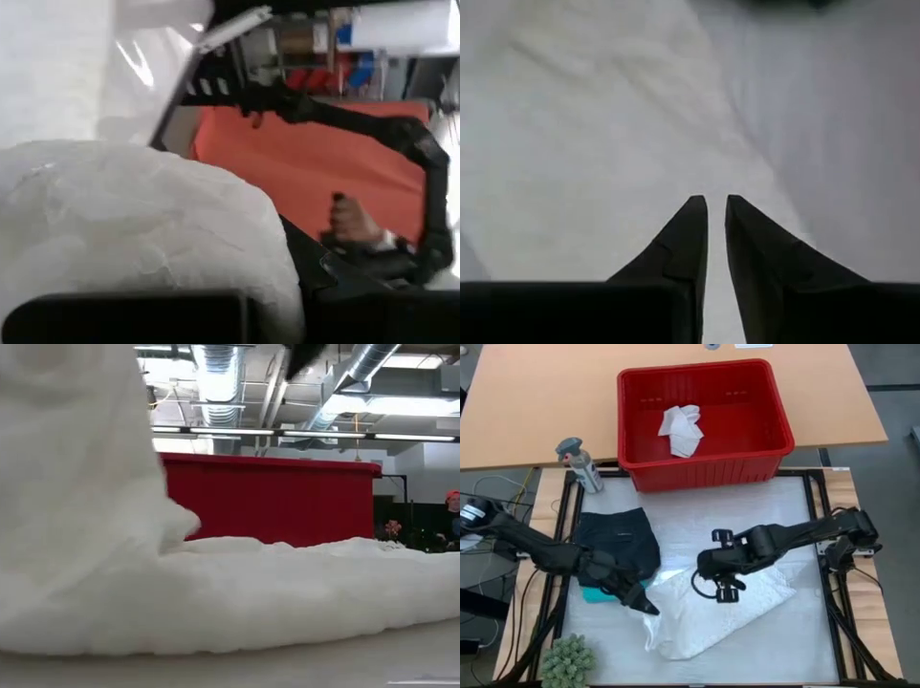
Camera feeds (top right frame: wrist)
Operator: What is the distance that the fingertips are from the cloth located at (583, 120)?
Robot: 8.6 in
